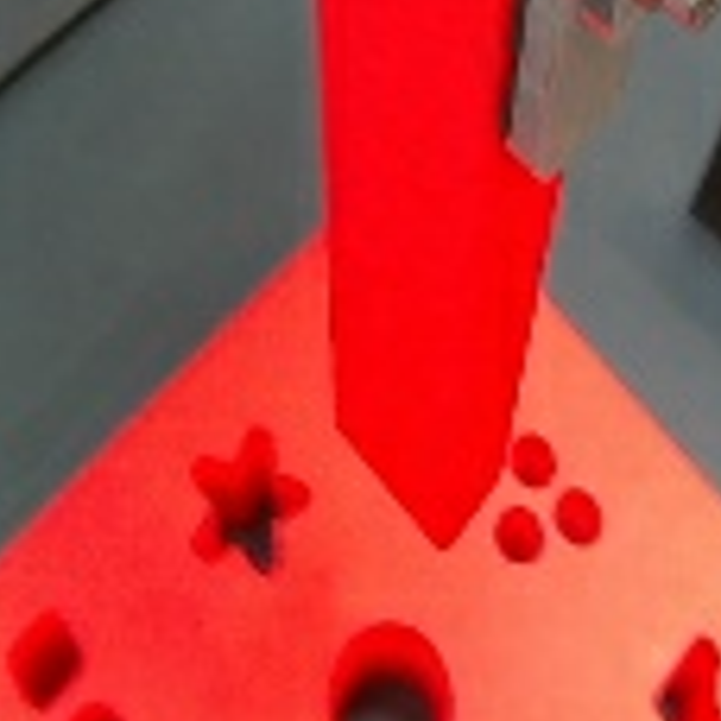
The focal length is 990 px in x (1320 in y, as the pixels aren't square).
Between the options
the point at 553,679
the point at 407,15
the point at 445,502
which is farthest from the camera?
the point at 553,679

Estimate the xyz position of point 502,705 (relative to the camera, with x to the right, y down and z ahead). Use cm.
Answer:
(4.2, 7.5, 29.9)

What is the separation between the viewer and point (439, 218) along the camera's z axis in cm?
15.8

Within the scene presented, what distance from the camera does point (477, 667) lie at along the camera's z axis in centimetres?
30.3

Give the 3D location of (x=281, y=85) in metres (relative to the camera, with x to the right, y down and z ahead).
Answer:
(-0.035, -0.093, 0.439)

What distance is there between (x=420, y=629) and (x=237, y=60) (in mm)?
225

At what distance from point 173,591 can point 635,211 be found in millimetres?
226

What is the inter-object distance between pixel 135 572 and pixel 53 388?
0.319ft

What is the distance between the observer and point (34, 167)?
1.382 ft

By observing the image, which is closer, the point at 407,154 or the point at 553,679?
the point at 407,154

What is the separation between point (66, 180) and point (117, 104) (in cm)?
3.5

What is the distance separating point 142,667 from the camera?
0.302 metres

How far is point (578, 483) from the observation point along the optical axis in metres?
0.322

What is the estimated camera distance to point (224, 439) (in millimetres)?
326

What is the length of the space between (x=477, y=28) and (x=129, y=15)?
35.9 cm

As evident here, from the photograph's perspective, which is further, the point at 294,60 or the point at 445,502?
the point at 294,60

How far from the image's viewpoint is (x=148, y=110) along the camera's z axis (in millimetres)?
432

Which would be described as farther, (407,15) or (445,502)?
(445,502)

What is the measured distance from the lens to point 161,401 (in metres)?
0.330

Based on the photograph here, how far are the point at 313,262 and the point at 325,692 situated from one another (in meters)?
0.110

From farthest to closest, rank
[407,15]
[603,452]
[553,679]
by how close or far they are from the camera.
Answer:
[603,452]
[553,679]
[407,15]

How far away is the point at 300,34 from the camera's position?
1.473 feet

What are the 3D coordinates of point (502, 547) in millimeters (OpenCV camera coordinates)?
(47, 45, 335)
